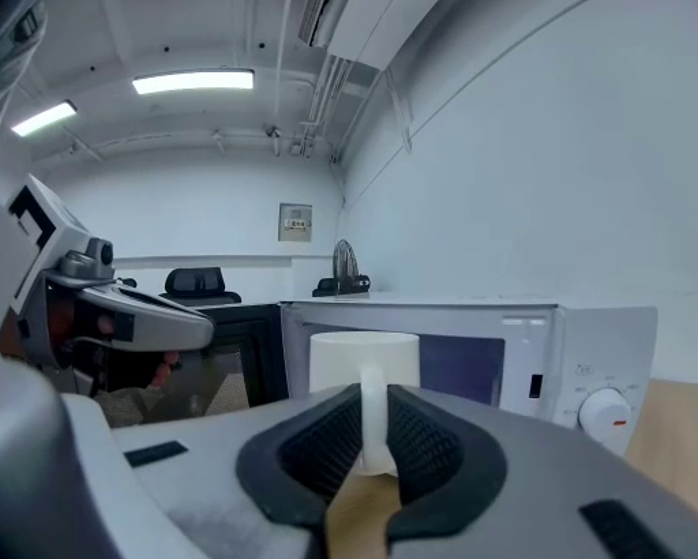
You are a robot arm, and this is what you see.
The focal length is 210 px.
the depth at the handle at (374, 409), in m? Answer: About 0.100 m.
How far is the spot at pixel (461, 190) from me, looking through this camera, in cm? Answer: About 92.2 cm from the camera.
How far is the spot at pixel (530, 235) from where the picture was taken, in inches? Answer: Maybe 23.2 in.
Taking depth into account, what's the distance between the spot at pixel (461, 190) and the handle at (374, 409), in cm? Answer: They're about 113.5 cm apart.
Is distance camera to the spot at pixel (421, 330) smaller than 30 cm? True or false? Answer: true
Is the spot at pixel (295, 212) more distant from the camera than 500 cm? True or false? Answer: false
